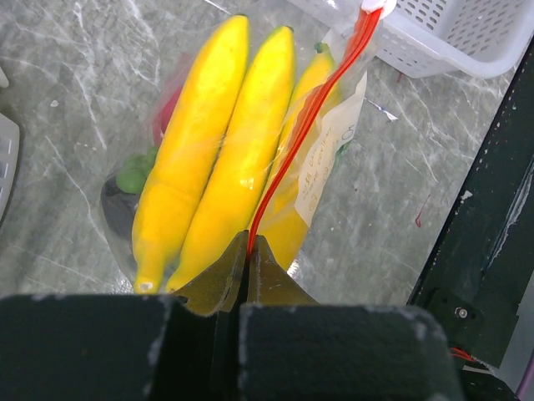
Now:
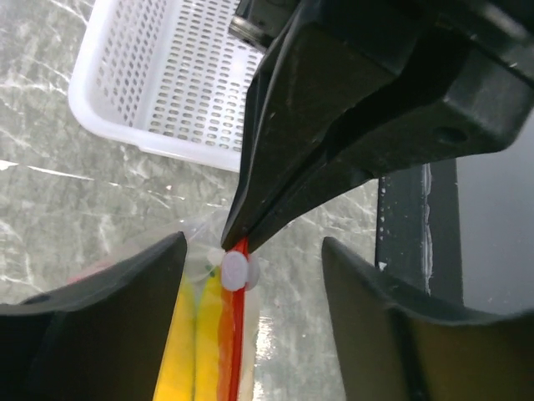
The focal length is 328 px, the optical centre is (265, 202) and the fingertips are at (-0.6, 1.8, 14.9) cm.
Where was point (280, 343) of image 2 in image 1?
[346, 221]
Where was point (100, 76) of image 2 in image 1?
out of view
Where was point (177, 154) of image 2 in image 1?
out of view
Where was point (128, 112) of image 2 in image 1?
out of view
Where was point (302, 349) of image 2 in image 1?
[364, 235]
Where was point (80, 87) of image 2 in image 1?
out of view
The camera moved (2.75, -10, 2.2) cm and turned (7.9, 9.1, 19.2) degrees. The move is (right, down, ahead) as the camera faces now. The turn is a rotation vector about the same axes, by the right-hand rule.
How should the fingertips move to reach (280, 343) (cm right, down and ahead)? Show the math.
Match in image 1: (346, 221)
Lens distortion: small
Corrected for the turn = (346, 221) rotated by (-7.9, -9.1, -19.2) degrees = (303, 246)
Parallax in y = 246 - 343 = -97 px
Pixels from centre = 246 - 202 = 44 px
Depth = (focal length * move down - pixels from centre * move ahead) / parallax = (328 * (-10) - 44 * 2.2) / (-97) = (-3280 - 96.8) / (-97) = -3376.8 / (-97) = 34.8 cm
Right of the camera = (x - centre x) * depth / focal length = (280 - 265) * 34.8 / 328 = 1.6 cm
Down from the camera = (y - centre y) * depth / focal length = (343 - 202) * 34.8 / 328 = 15.0 cm
Offset = (right, down, depth) - fingertips = (1.6, 15.0, 34.8) - (-0.6, 1.8, 14.9) = (2.2, 13.2, 19.9) cm
Between the fingers? no
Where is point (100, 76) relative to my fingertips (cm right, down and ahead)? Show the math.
Match in image 1: out of view, so can't triangulate
Depth ~ 27.7 cm
Right of the camera ~ -14.2 cm
Down from the camera ~ -10.8 cm
Offset = (right, down, depth) - fingertips = (-14.2, -10.8, 27.7) - (-0.6, 1.8, 14.9) = (-13.6, -12.6, 12.8) cm
Between the fingers? no
